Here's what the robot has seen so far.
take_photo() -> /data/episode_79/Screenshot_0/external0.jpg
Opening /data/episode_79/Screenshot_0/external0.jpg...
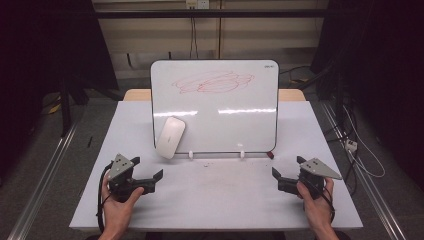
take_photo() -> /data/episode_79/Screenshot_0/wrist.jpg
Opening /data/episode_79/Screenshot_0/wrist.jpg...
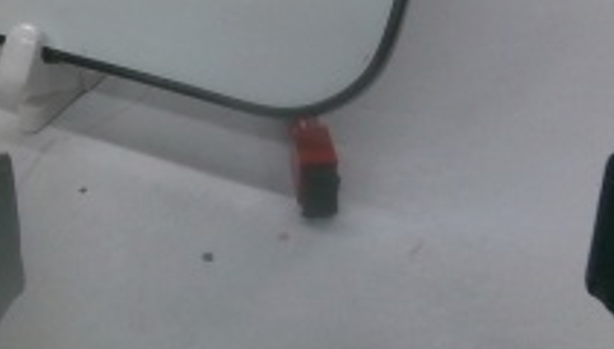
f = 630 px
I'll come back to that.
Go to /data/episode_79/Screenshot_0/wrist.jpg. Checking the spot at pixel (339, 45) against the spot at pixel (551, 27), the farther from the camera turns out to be the spot at pixel (551, 27).
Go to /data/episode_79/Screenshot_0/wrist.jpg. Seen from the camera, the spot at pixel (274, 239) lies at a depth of 18.1 centimetres.
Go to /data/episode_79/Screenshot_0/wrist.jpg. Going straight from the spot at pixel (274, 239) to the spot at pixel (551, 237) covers 7.9 centimetres.
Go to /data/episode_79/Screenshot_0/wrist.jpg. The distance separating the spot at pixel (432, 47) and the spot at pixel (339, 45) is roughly 9.3 centimetres.
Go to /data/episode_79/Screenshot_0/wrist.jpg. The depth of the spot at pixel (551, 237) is 19.0 centimetres.
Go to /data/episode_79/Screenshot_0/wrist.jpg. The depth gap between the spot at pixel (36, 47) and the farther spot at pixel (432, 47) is 6.8 centimetres.
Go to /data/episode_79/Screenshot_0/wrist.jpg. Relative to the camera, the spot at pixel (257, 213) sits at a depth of 18.7 centimetres.
